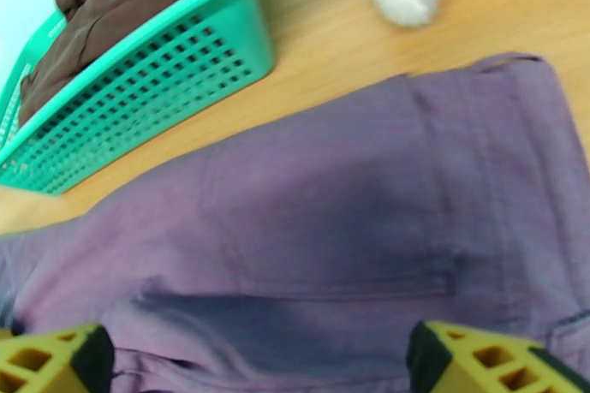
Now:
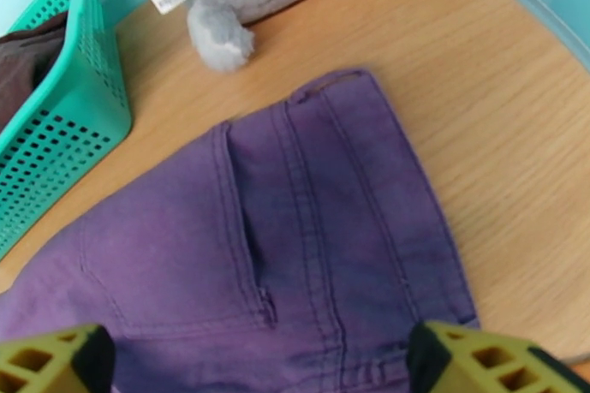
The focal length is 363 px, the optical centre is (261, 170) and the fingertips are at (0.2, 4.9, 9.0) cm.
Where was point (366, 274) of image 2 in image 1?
[544, 248]
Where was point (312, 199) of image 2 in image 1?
[497, 167]
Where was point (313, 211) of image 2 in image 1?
[499, 178]
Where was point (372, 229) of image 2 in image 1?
[546, 206]
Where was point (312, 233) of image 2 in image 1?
[499, 200]
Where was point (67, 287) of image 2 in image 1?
[168, 224]
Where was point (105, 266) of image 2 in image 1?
[237, 204]
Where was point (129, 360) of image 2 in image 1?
[246, 321]
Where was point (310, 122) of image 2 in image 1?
[496, 93]
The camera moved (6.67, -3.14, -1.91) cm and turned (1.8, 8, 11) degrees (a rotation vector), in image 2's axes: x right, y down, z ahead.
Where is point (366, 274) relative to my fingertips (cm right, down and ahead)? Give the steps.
Same point in image 1: (544, 248)
Lens distortion: too large to triangulate
Depth by eye ≈ 15.4 cm
Right of the camera ≈ 4.8 cm
Down from the camera ≈ 4.7 cm
From the fingertips = (right, down, depth) - fingertips = (4.8, 4.7, 15.4) - (0.2, 4.9, 9.0) = (4.6, -0.2, 6.4) cm
Between the fingers? no
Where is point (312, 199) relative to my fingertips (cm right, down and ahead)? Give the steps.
Same point in image 1: (497, 167)
Lens distortion: too large to triangulate
Depth by eye ≈ 17.9 cm
Right of the camera = (x - centre x) · depth / focal length = (312 - 261) · 17.9 / 363 = 2.5 cm
Down from the camera = (y - centre y) · depth / focal length = (199 - 170) · 17.9 / 363 = 1.4 cm
From the fingertips = (right, down, depth) - fingertips = (2.5, 1.4, 17.9) - (0.2, 4.9, 9.0) = (2.3, -3.5, 8.9) cm
Between the fingers? no
